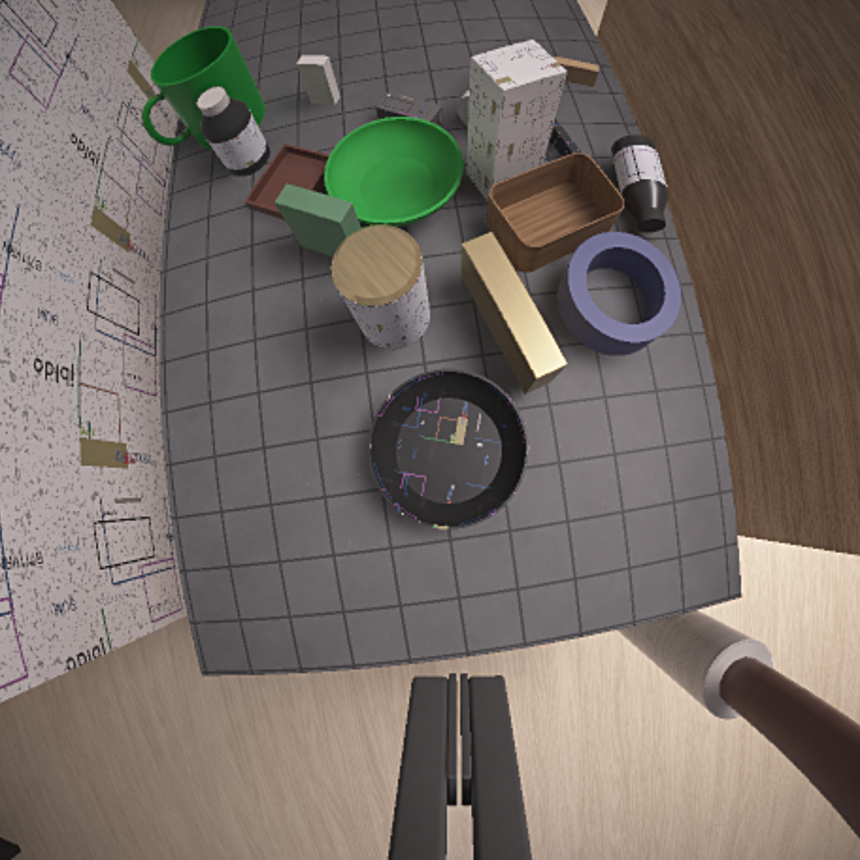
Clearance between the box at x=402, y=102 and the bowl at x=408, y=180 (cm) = 1.1
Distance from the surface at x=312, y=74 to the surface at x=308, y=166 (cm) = 11.4
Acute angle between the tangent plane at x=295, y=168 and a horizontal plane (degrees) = 0
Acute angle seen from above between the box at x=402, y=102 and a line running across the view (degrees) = 27
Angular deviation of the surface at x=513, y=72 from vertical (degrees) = 90
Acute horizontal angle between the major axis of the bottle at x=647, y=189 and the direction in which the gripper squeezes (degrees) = 88
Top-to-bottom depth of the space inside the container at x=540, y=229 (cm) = 5.3
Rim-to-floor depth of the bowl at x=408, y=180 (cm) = 3.4
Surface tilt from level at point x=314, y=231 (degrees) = 90
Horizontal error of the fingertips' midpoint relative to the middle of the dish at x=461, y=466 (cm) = 8.1
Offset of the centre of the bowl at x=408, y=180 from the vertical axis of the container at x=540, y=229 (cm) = 16.1
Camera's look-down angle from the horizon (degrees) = 83
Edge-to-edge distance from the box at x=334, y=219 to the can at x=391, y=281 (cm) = 3.4
